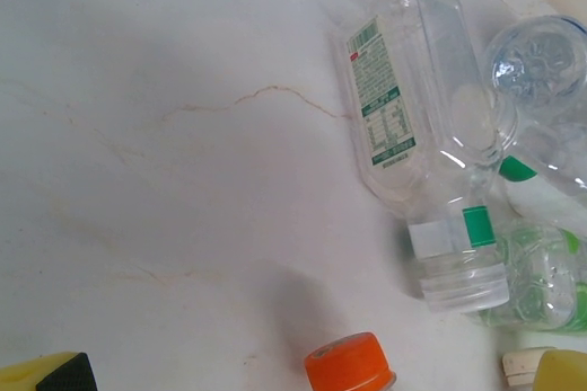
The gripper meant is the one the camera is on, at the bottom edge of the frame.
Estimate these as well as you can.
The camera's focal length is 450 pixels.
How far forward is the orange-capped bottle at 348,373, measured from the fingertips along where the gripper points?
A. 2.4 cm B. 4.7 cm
B
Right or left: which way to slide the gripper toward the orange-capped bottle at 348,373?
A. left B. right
B
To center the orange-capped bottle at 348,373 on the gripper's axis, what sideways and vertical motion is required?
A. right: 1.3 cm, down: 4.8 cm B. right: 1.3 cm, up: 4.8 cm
A
